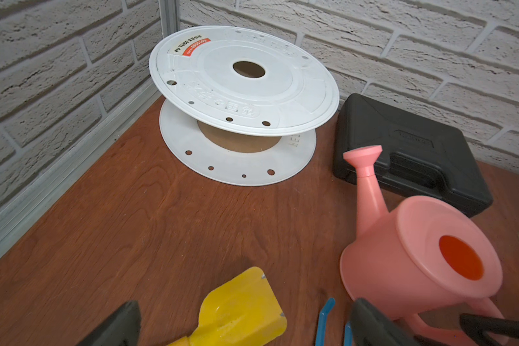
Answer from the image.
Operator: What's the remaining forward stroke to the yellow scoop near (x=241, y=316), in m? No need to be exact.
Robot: 0.09m
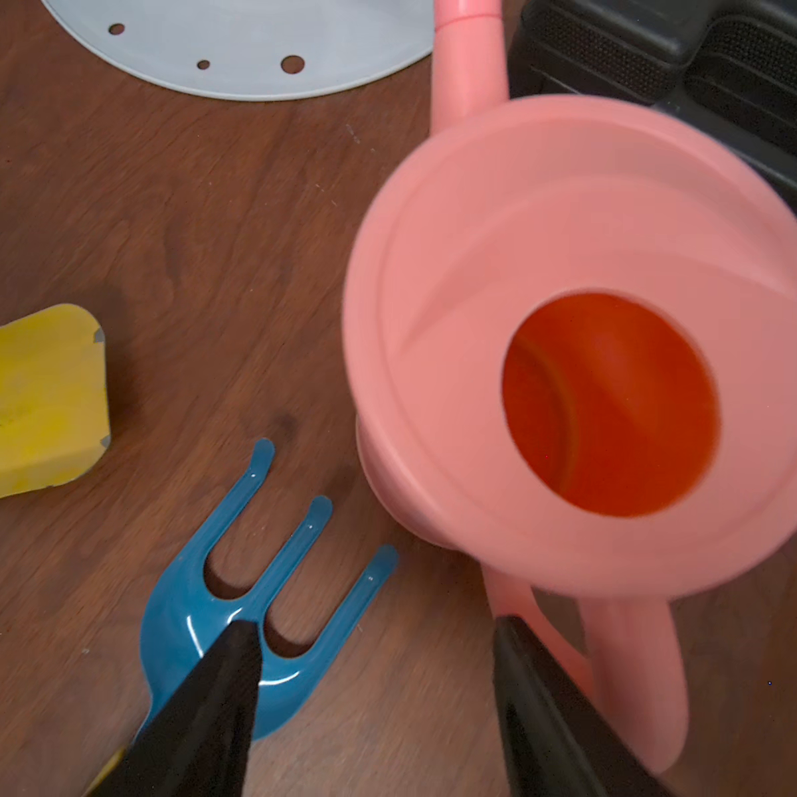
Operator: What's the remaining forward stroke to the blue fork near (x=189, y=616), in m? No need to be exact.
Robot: 0.06m
